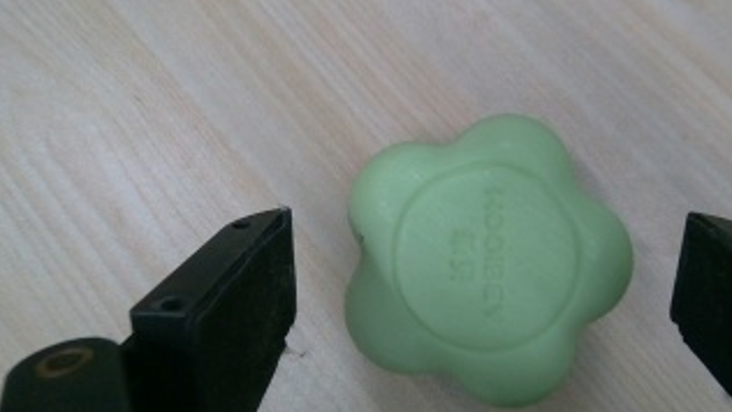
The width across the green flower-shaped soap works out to 58 mm.
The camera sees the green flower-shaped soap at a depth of 106 mm.
